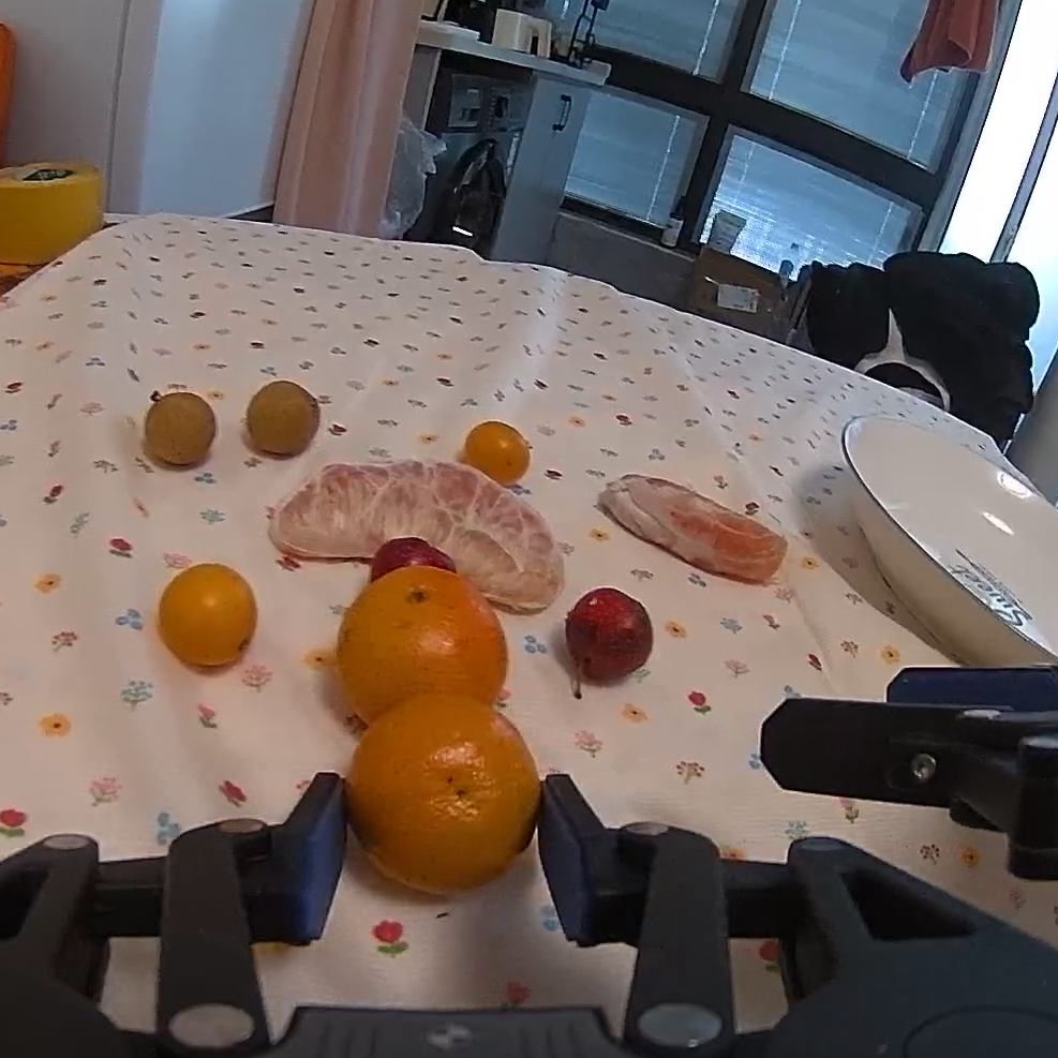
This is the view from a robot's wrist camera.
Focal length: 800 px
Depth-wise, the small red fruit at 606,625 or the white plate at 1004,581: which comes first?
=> The small red fruit.
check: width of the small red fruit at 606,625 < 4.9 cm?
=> Yes.
